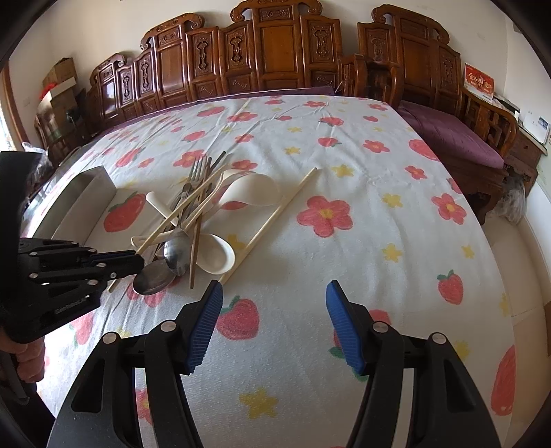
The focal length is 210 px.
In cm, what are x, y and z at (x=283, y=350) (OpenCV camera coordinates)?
(0.6, 8.3, 13.2)

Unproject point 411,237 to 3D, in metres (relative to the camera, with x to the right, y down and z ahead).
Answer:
(0.137, 0.005, 0.181)

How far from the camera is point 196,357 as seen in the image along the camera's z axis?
66 millimetres

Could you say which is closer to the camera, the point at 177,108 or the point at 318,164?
the point at 318,164

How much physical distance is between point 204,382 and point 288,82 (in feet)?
4.20

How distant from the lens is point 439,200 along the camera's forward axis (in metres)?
0.21

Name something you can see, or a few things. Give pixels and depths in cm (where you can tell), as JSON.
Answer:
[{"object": "tiled floor", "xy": [523, 276]}, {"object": "flowered tablecloth", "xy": [344, 241], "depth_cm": 18.6}]

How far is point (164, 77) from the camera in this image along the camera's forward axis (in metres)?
1.00

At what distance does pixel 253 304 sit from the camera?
157 mm

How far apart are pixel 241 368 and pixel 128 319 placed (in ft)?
0.38

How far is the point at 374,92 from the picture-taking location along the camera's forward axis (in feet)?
2.18

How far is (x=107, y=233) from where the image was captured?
0.23 m

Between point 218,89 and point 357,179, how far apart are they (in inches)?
47.91

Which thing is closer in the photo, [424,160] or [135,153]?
[424,160]

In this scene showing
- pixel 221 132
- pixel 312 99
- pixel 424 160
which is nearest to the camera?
pixel 424 160

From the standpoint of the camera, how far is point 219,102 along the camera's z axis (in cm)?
54.5

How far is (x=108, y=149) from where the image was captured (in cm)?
47.3

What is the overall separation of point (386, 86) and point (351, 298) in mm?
818
